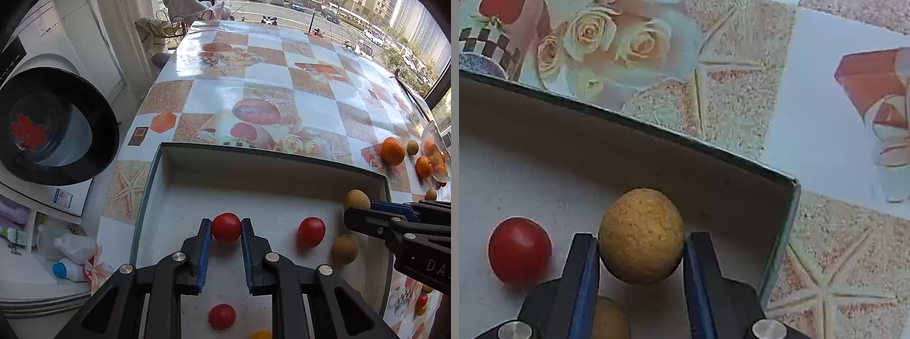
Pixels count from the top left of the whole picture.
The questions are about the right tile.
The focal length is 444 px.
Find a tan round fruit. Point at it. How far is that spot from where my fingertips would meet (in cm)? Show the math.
Where the fingertips would meet: pixel (642, 259), depth ≈ 12.9 cm
Tan round fruit: pixel (641, 236), depth ≈ 11.5 cm
Ahead = object depth - fingertip depth = 11.5 - 12.9 = -1.4 cm
Right of the fingertips ≈ 0.0 cm
Down from the fingertips ≈ -1.0 cm
Total distance = sqrt(ahead^2 + right^2 + down^2) = sqrt((-1.4)^2 + 0.0^2 + (-1.0)^2) = 1.7 cm
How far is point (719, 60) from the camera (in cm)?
15.5
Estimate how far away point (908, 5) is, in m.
0.14
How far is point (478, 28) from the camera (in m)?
0.19
